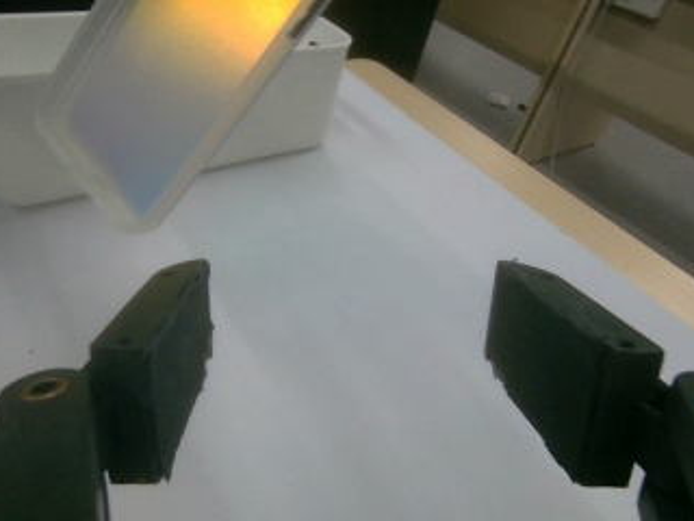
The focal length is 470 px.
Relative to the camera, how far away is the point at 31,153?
0.922 ft

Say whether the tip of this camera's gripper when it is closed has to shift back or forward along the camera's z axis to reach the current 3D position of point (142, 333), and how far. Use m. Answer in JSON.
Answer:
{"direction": "back", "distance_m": 0.045}

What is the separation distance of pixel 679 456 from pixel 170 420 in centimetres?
7.0

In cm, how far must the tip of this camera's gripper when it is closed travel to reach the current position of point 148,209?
10.9

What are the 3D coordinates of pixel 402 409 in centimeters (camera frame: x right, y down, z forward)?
(2.9, 7.9, 25.4)

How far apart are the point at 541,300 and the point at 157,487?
0.620ft

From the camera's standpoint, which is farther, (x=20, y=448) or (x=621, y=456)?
(x=621, y=456)

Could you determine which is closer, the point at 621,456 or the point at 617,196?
the point at 621,456

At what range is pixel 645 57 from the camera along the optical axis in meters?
1.468

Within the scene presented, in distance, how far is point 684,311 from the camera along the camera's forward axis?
0.391 meters

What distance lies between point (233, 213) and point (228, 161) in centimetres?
5.9

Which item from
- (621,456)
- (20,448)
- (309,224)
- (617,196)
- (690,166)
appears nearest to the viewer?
(20,448)

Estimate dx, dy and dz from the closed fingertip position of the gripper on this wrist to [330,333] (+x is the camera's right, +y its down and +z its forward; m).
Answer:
(-0.009, 0.037, 0.167)

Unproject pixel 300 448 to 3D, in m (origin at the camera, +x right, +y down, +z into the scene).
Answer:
(-0.023, 0.091, 0.227)

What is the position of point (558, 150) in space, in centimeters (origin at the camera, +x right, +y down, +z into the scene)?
(87.6, -45.8, 204.5)

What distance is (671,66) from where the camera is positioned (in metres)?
1.422

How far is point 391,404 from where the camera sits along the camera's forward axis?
0.835 feet

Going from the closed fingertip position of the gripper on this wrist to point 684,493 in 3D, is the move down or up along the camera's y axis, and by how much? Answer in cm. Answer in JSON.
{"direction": "down", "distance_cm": 2.3}

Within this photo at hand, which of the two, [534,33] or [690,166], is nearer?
[534,33]

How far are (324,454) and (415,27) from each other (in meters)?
1.322

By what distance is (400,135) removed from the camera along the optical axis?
46.9 centimetres

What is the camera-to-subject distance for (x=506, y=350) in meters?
0.096

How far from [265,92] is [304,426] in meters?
0.243

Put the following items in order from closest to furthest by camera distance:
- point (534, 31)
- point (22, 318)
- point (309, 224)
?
point (22, 318) < point (309, 224) < point (534, 31)

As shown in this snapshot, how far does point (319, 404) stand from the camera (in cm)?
24.6

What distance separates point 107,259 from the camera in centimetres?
28.5

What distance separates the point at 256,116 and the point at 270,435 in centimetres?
23.9
